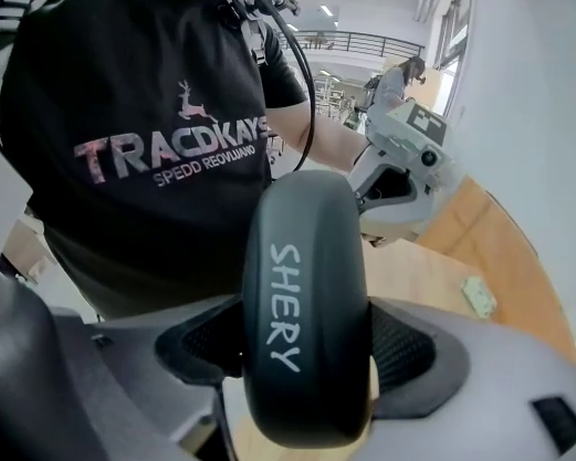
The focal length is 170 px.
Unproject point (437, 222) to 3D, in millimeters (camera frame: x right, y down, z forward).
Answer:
(1116, -39, 967)

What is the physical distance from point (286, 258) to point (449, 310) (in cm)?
68.7

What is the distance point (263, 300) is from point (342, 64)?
5.400 m

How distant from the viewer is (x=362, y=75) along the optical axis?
293.5 cm

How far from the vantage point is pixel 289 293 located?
0.090 meters

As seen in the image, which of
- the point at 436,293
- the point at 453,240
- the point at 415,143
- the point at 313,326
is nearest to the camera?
the point at 313,326

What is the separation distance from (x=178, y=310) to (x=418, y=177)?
0.242 meters

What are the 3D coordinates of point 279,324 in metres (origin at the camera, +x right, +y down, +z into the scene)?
(-0.005, 0.051, 0.085)

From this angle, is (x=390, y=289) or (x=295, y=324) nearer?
(x=295, y=324)

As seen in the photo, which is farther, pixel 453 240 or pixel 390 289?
pixel 453 240

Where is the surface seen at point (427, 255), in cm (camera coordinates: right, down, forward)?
(59.1, 12.1, 57.1)

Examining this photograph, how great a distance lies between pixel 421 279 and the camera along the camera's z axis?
0.497 metres

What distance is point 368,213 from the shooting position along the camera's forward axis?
124 millimetres

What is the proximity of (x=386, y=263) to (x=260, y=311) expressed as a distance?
60.3 cm

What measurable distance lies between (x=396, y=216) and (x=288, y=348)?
0.130 metres

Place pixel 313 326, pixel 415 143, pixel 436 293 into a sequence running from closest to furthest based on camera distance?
pixel 313 326 < pixel 415 143 < pixel 436 293

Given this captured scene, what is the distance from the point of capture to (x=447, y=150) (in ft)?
0.410

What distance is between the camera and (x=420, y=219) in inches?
5.05

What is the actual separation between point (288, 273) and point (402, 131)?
190 millimetres

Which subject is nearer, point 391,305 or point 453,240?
point 391,305

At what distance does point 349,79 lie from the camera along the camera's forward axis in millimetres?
3154

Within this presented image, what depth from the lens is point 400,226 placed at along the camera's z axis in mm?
127

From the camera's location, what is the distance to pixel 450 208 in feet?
2.797
